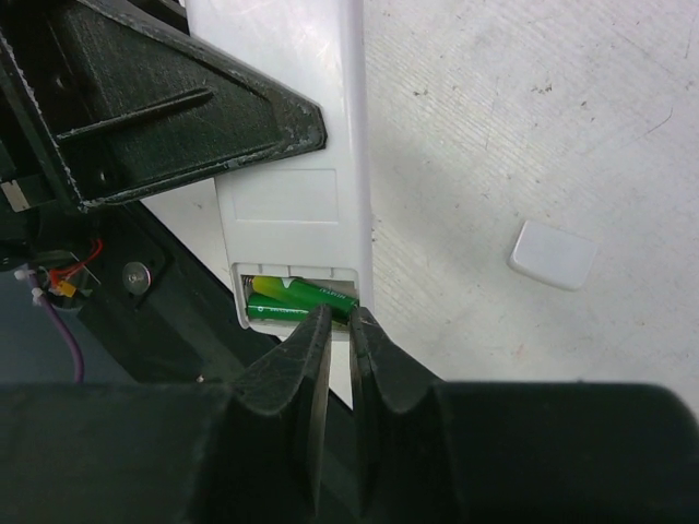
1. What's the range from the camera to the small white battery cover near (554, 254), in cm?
28.5 centimetres, roughly.
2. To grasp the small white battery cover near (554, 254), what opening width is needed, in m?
0.050 metres
